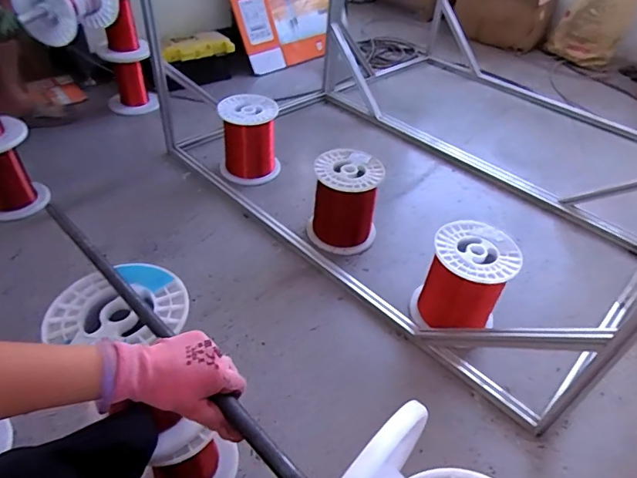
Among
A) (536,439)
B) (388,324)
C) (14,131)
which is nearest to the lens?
(536,439)

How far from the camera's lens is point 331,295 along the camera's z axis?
119.0 centimetres

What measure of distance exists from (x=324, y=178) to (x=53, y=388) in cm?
90.3

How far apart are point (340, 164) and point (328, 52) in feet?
3.29

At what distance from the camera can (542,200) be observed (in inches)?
61.47

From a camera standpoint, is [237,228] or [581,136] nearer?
[237,228]

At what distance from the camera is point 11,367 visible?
371 millimetres

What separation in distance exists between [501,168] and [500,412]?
1026mm

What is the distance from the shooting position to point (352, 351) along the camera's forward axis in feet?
3.45

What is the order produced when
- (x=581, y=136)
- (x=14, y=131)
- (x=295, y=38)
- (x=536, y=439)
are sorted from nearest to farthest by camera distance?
(x=536, y=439) < (x=14, y=131) < (x=581, y=136) < (x=295, y=38)

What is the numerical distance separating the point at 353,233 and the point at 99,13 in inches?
48.10

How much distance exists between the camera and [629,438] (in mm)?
959

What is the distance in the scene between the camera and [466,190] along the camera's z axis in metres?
1.60

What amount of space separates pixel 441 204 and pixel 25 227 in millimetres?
1305

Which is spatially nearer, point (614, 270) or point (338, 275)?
point (338, 275)

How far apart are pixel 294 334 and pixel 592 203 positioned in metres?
1.08

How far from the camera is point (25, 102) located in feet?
6.16

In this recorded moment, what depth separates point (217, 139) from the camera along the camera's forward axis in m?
1.72

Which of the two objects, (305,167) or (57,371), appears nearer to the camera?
(57,371)

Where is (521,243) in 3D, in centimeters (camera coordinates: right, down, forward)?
(64.6, 1.3, 141.3)

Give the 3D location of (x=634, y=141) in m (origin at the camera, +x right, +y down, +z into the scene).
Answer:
(1.372, -0.424, 1.930)

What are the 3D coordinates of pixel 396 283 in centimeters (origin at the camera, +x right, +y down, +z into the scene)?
(21.8, 12.5, 125.0)

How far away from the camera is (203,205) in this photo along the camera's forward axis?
142.3 centimetres
